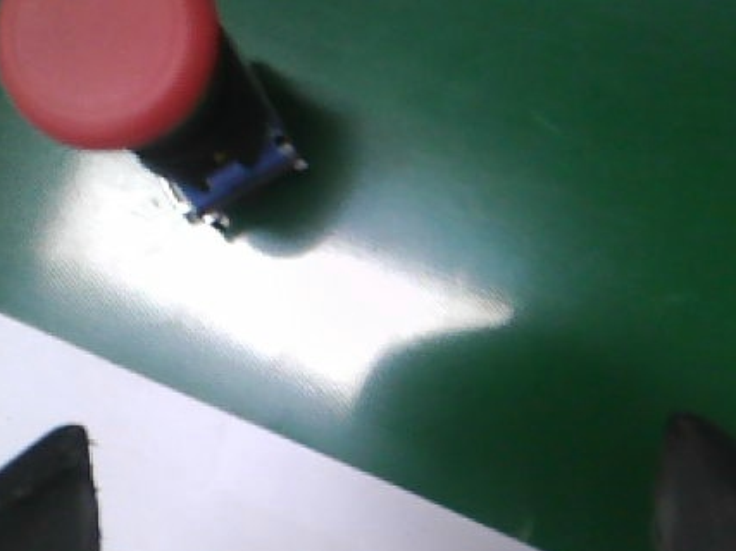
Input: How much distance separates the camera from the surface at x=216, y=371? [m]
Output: Around 0.209 m.
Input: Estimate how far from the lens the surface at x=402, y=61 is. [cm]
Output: Maybe 21.0 cm.
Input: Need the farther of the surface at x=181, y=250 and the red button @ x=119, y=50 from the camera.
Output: The surface at x=181, y=250 lies farther out.
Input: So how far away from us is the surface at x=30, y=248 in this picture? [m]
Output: The surface at x=30, y=248 sits about 0.216 m away.
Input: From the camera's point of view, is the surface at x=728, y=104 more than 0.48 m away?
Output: no
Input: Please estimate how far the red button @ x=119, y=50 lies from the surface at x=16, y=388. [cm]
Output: 18.5 cm
